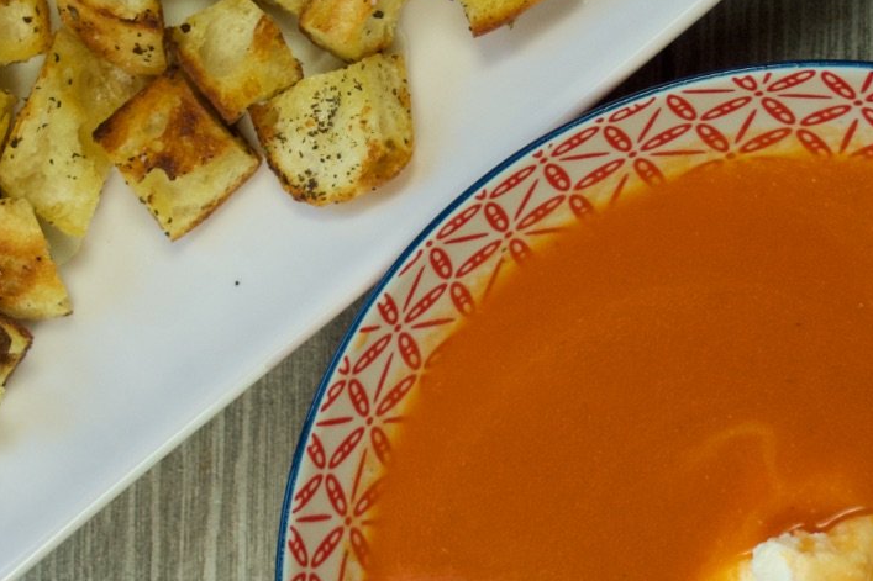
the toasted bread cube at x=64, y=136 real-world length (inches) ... 1.1
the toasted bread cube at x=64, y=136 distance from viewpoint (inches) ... 14.1
